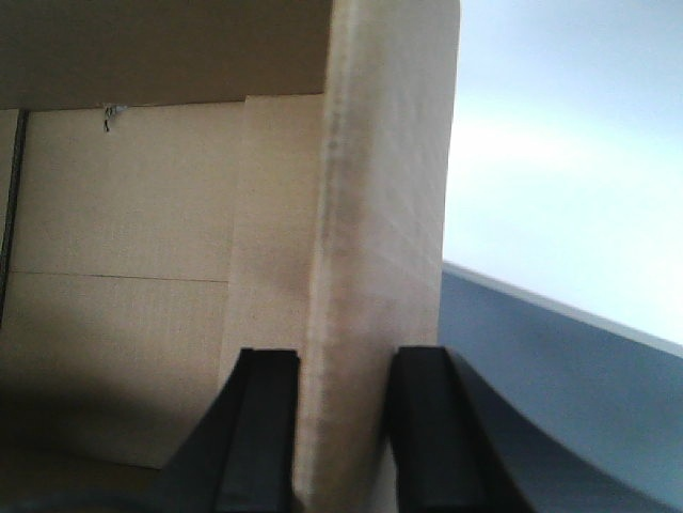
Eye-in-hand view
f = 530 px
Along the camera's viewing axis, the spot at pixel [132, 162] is 38.1 cm out.
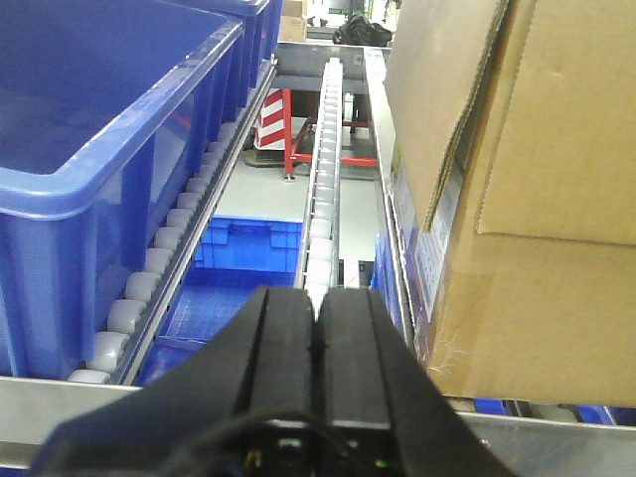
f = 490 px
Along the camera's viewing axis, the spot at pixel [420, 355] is 31.1 cm out.
